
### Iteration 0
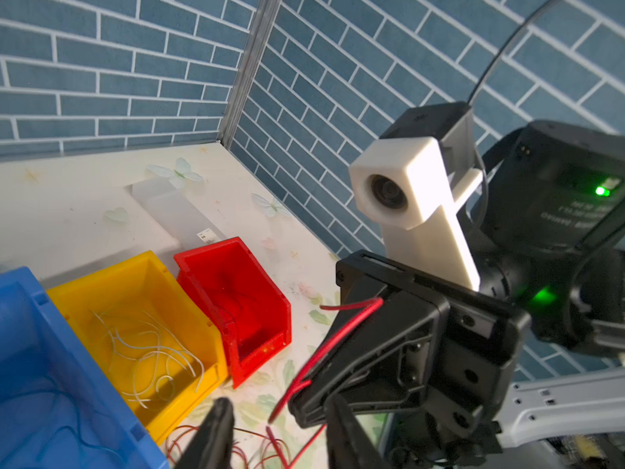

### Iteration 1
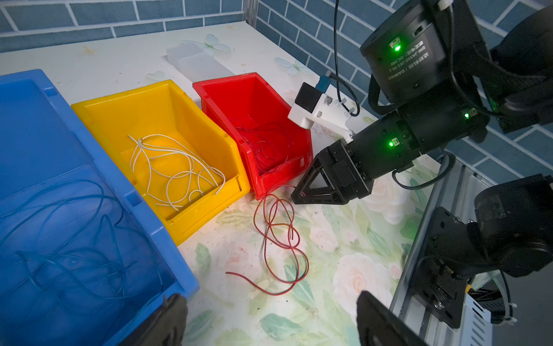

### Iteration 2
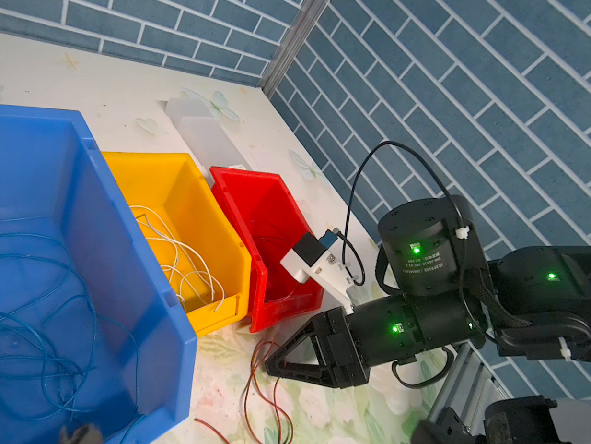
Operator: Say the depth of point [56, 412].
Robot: Around 20.8 cm.
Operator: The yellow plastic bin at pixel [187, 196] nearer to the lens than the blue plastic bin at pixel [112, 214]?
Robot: No
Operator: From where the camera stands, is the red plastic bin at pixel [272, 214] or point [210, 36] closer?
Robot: It looks like the red plastic bin at pixel [272, 214] is nearer.
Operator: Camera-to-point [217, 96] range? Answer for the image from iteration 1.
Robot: Maybe 30.7 cm.
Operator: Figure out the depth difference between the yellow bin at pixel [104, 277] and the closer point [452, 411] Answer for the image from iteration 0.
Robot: By about 13.1 cm.
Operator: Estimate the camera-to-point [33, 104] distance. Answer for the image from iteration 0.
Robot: 37.2 cm, roughly.
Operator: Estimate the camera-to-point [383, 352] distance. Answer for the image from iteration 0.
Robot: Somewhere near 13.1 cm.
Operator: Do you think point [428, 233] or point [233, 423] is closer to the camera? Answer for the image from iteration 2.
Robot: Point [428, 233] is the nearer one.
